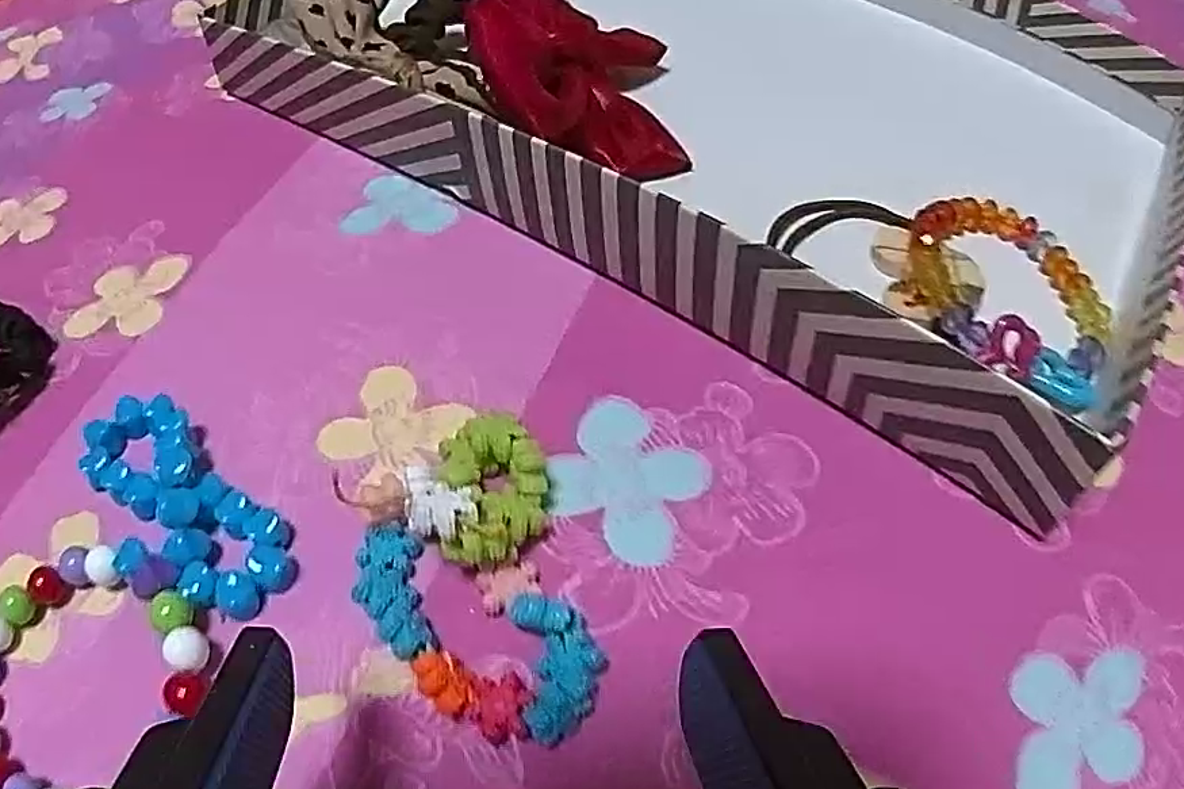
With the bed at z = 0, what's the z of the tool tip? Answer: I'd estimate 2.8 centimeters.
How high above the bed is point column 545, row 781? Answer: Its height is 0.0 centimeters.
